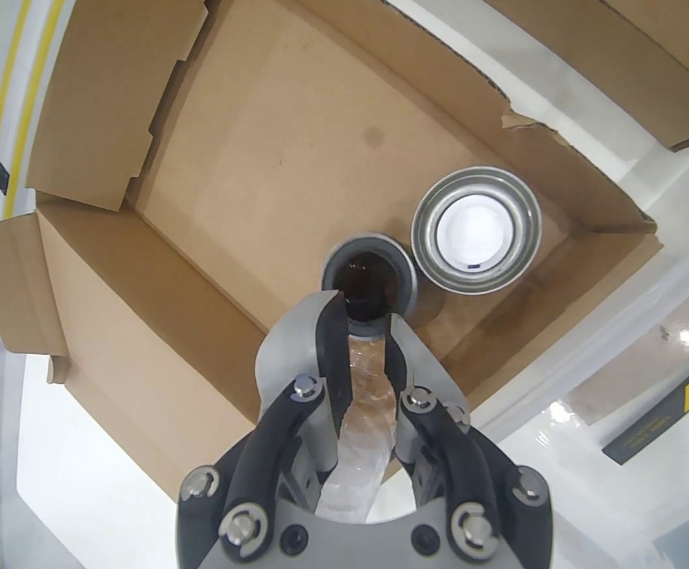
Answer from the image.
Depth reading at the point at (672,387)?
About 6.4 inches.

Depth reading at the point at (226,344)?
About 9.1 inches.

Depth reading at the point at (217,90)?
About 9.3 inches.

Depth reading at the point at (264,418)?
About 3.2 inches.

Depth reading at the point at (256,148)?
About 9.2 inches.

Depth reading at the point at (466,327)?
About 7.8 inches.

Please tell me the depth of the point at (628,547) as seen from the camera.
About 7.1 inches.

